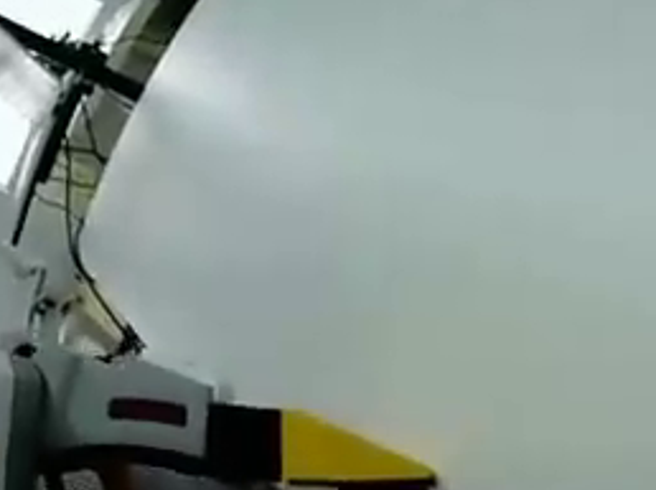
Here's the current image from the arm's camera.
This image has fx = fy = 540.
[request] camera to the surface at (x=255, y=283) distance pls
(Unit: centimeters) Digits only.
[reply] 29
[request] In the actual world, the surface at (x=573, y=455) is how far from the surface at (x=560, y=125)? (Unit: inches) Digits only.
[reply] 5
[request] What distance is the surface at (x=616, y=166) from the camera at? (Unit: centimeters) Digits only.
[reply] 15
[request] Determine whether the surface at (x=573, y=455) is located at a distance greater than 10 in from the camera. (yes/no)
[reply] no
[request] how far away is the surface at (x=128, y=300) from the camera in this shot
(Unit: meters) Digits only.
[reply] 0.47
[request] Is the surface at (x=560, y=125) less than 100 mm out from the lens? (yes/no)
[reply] no
